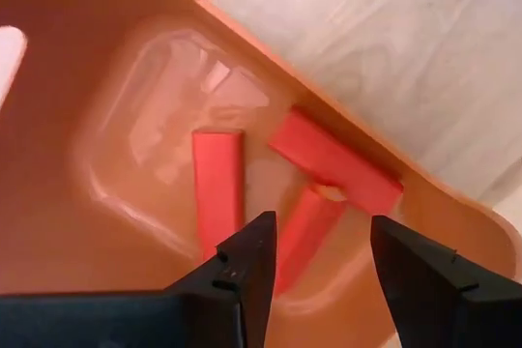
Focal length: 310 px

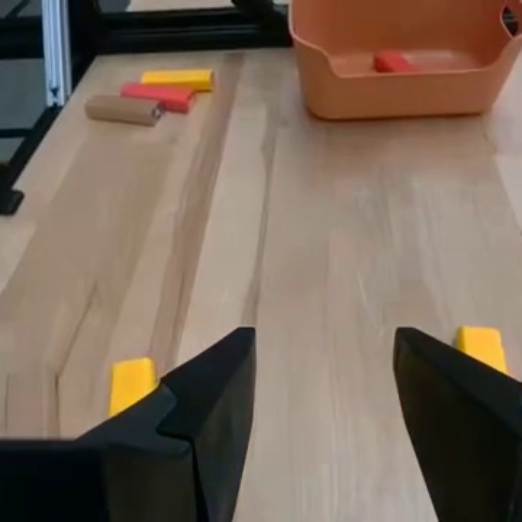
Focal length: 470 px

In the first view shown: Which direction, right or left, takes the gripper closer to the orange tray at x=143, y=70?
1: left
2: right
1
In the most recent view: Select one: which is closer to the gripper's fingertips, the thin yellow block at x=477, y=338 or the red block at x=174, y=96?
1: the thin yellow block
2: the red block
1
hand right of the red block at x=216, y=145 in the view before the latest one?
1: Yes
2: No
1
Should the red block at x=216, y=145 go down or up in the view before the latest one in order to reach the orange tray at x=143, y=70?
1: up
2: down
1
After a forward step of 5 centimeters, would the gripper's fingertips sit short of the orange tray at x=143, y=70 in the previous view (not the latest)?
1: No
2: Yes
2
